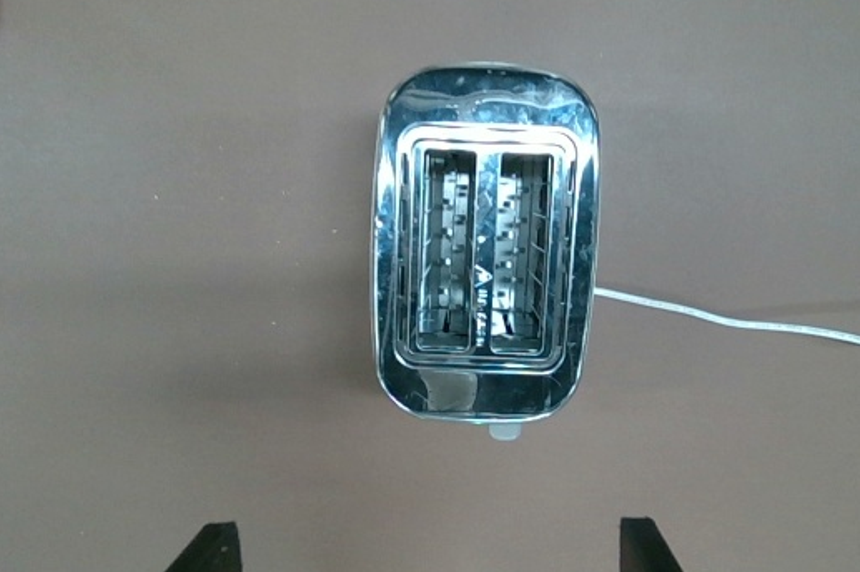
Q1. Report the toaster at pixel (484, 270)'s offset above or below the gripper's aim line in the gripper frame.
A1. 4.5 cm up

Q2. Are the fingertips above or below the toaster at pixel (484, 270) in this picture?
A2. below

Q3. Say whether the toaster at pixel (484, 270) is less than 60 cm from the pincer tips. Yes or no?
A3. yes

